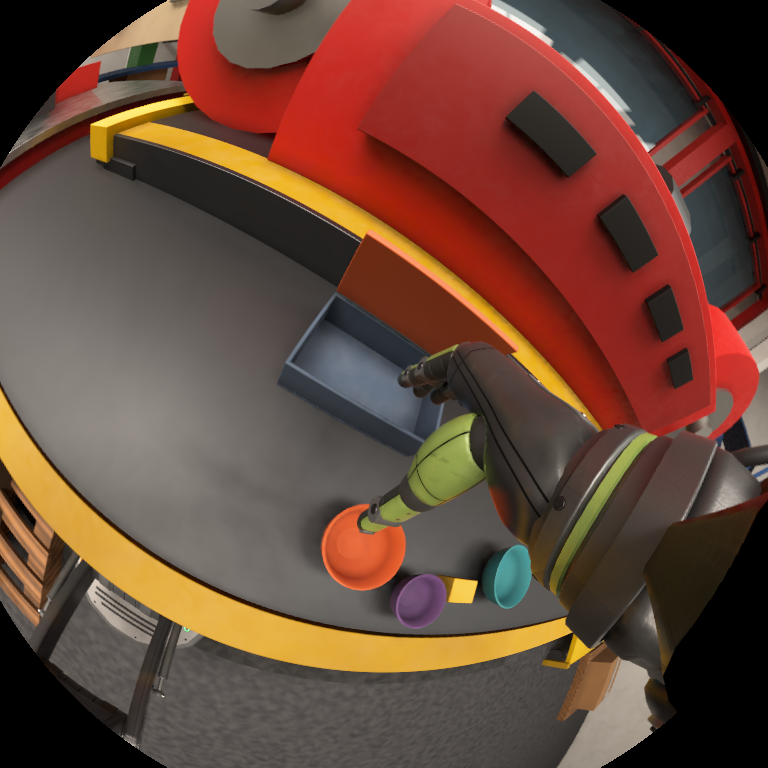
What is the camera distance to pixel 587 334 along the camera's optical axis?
1.392 feet

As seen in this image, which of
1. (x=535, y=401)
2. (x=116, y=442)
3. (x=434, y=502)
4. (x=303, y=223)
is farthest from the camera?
(x=303, y=223)

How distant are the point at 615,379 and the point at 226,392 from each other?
30.30 inches

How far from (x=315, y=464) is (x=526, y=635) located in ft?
1.785

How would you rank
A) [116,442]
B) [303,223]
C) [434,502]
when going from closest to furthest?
[434,502], [116,442], [303,223]

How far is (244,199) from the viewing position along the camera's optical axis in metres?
0.312

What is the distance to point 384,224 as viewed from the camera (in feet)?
1.304

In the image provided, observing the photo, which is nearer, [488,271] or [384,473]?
[384,473]

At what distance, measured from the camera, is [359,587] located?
0.213m

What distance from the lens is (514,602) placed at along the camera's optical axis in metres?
0.287

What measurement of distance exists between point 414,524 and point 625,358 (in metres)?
0.514

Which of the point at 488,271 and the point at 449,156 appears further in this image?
the point at 488,271

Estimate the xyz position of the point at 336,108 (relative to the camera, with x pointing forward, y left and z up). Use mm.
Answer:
(243, 72, 420)

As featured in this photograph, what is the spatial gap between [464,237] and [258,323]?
34.6 centimetres

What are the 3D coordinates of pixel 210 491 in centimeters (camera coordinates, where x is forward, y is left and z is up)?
(22.0, 18.0, -11.2)

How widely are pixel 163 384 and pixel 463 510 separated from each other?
0.446 metres

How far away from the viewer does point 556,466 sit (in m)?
0.060

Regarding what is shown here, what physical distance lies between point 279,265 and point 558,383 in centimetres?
61.1

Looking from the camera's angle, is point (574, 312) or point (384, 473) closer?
point (384, 473)

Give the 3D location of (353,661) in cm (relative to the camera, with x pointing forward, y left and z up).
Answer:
(18.6, 3.6, -32.4)

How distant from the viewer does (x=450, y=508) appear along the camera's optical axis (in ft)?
1.180

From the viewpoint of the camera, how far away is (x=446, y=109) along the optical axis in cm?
19.8

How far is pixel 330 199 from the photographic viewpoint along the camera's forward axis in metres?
0.356
